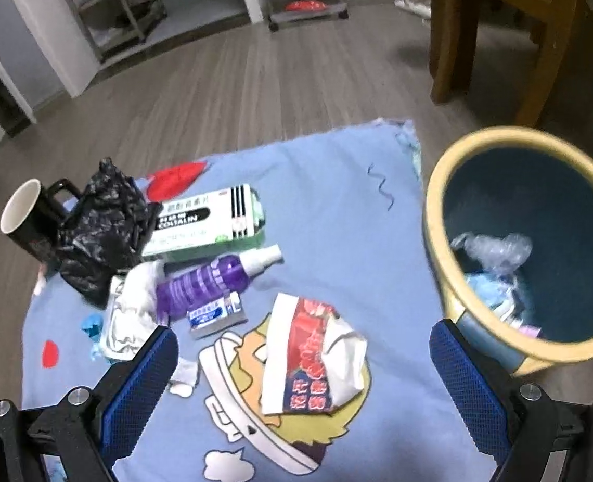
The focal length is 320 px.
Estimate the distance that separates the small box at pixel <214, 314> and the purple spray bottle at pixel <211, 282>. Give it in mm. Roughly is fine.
29 mm
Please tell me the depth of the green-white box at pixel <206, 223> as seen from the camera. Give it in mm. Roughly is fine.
314 mm
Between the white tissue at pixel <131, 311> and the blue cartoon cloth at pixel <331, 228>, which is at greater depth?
The blue cartoon cloth
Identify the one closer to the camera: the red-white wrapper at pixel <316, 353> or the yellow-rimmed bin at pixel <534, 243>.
The red-white wrapper
